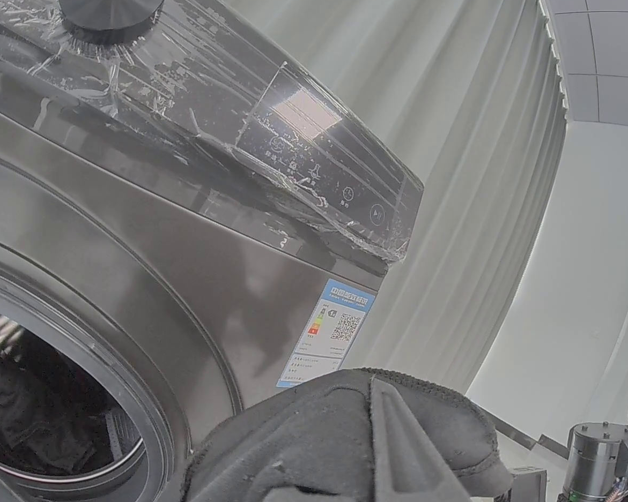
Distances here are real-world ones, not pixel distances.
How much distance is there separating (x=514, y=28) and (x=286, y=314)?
176.1 centimetres

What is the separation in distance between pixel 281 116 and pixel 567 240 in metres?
2.651

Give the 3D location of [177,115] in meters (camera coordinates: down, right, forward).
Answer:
(-0.072, -0.076, 0.137)

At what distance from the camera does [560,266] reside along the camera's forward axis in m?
1.749

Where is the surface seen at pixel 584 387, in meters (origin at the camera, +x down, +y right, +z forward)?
(1.083, 1.985, 1.367)

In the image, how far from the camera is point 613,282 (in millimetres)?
1397

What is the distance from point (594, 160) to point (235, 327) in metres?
3.080

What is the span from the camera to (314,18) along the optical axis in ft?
1.848

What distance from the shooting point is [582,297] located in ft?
5.128

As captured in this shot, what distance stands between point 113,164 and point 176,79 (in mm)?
57

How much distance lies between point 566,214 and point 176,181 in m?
2.793

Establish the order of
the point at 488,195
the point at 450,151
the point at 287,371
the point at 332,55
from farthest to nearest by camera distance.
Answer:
the point at 488,195 → the point at 450,151 → the point at 332,55 → the point at 287,371

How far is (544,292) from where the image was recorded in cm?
180.0

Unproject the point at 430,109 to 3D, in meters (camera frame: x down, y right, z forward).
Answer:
(-0.498, 0.394, 0.844)

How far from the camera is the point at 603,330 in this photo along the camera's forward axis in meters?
1.380

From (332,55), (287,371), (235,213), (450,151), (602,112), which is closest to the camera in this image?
(235,213)

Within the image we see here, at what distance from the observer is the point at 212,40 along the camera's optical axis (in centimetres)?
13.9

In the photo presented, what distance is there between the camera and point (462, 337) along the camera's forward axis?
1.506m

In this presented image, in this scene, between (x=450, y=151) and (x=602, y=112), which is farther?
(x=602, y=112)

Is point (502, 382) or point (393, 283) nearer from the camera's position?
point (393, 283)

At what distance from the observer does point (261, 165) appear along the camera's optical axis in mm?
168

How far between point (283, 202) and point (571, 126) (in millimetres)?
3263

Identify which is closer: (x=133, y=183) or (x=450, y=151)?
(x=133, y=183)
